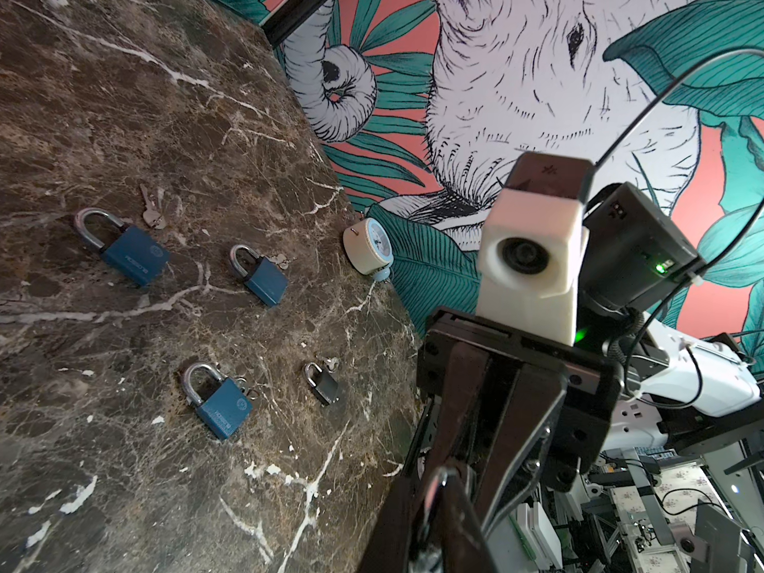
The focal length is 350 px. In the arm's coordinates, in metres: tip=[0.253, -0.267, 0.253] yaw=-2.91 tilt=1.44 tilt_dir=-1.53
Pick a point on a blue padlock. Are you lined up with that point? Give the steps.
Blue padlock: at (265, 282)
Spot straight below the gripper: (418, 496)
Gap right in the image ~ 0.023 m, after correcting for the viewing angle (in raw pixels, the point is left of the landing spot)
Gap up in the image ~ 0.272 m
Image right, in the arm's axes = (cos(yaw), sin(yaw)) = (cos(-2.91), sin(-2.91)) = (-0.973, -0.230)
Image up, in the arm's axes = (-sin(yaw), cos(yaw)) = (0.230, -0.973)
Move = gap right * image right + gap up * image up = 0.023 * (-0.973, -0.230) + 0.272 * (0.230, -0.973) = (0.040, -0.270) m
New position = tip + move = (0.253, -0.267) + (0.040, -0.270) = (0.293, -0.537) m
Distance to move = sqrt(0.040**2 + (-0.270)**2) = 0.273 m
Lined up (within 0.02 m)? 0.273 >= 0.02, so no
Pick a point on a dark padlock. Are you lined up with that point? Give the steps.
Dark padlock: at (323, 383)
Spot straight below the gripper: (418, 496)
Gap right in the image ~ 0.143 m, after correcting for the viewing angle (in raw pixels, the point is left of the landing spot)
Gap up in the image ~ 0.221 m
Image right, in the arm's axes = (cos(yaw), sin(yaw)) = (cos(-2.91), sin(-2.91)) = (-0.973, -0.230)
Image up, in the arm's axes = (-sin(yaw), cos(yaw)) = (0.230, -0.973)
Move = gap right * image right + gap up * image up = 0.143 * (-0.973, -0.230) + 0.221 * (0.230, -0.973) = (-0.088, -0.248) m
New position = tip + move = (0.253, -0.267) + (-0.088, -0.248) = (0.165, -0.515) m
Distance to move = sqrt((-0.088)**2 + (-0.248)**2) = 0.263 m
Lined up (within 0.02 m)? 0.263 >= 0.02, so no
